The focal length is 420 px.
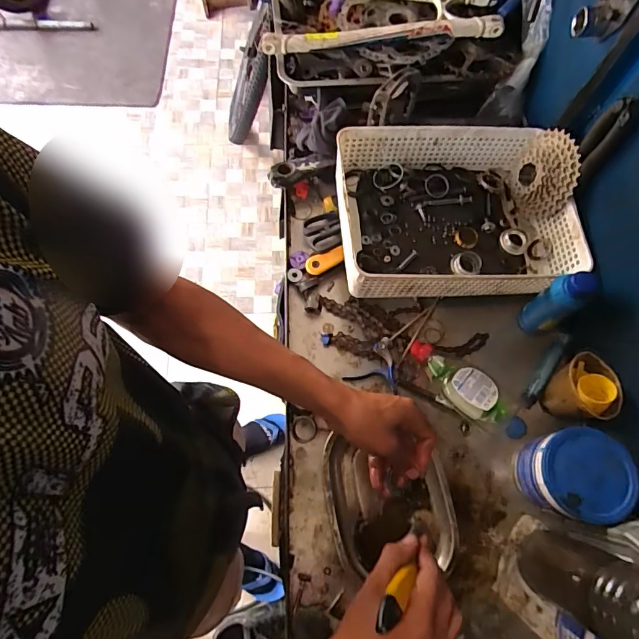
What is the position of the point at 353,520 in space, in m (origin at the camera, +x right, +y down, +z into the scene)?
(0.045, 0.263, 0.552)

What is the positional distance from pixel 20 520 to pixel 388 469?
36.4 centimetres

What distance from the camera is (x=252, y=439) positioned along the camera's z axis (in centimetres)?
136.0

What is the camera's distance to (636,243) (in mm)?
524

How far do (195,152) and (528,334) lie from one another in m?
1.593

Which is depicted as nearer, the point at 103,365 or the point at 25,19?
the point at 103,365

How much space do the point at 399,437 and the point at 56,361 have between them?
1.091 feet

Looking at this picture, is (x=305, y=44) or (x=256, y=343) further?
(x=305, y=44)

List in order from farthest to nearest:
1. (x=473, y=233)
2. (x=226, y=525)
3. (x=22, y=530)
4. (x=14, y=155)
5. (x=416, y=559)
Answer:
(x=473, y=233) > (x=226, y=525) > (x=416, y=559) > (x=14, y=155) > (x=22, y=530)

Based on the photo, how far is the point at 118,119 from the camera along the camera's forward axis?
5.946 feet

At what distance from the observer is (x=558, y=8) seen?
64.9 centimetres

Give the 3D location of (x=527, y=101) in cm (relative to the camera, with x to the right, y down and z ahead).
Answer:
(34.7, -36.3, 70.2)

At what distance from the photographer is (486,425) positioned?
571 mm

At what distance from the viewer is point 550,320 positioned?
23.04 inches

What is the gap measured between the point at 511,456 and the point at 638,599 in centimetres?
24.6

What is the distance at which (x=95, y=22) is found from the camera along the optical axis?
6.308 feet

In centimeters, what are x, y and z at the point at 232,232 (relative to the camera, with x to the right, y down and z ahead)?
(-34.0, -34.2, 165.1)

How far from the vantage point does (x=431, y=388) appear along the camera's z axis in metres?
0.612

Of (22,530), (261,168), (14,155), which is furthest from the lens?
(261,168)

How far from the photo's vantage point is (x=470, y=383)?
57.4 cm

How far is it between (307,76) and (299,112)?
9.4cm

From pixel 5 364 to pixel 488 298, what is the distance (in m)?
0.608

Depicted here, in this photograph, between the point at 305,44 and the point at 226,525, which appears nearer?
the point at 226,525
